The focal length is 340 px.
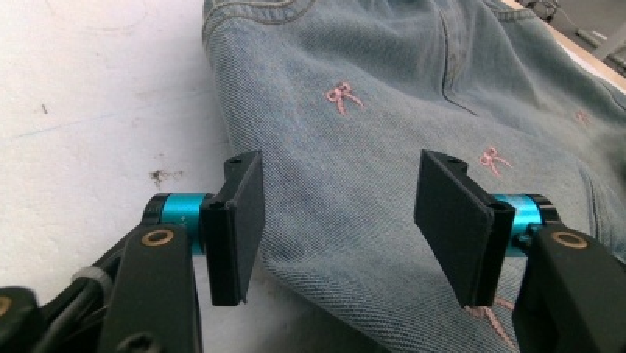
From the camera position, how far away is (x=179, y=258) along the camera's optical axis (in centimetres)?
6.1

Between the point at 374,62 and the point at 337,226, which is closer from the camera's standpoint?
the point at 337,226

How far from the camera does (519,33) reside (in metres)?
0.309

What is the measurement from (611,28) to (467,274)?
13.404 ft

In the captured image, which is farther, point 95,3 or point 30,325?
point 95,3

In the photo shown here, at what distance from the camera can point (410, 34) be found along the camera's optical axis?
9.21 inches

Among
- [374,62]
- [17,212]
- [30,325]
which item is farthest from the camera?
[374,62]

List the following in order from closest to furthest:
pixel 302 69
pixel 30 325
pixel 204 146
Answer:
pixel 30 325 < pixel 204 146 < pixel 302 69

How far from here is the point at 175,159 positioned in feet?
0.490

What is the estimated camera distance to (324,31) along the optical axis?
0.665ft

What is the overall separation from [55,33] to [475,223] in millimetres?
211

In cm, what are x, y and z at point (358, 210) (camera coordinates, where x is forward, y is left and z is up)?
(14.9, -2.0, -1.5)

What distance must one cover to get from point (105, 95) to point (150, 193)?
59mm

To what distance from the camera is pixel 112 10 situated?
194 millimetres

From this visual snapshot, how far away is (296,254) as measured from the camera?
11.7 centimetres

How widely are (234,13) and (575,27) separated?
3.524m

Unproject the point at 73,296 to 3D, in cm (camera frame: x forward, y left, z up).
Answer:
(6.0, 4.3, -2.2)

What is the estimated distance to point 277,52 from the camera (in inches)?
7.12

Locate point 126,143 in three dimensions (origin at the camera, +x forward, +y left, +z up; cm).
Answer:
(14.6, 8.1, 1.4)

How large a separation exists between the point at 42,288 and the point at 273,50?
142 millimetres

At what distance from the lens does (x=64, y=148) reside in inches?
5.34

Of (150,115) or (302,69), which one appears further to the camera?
(302,69)

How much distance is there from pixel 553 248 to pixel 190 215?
0.076m
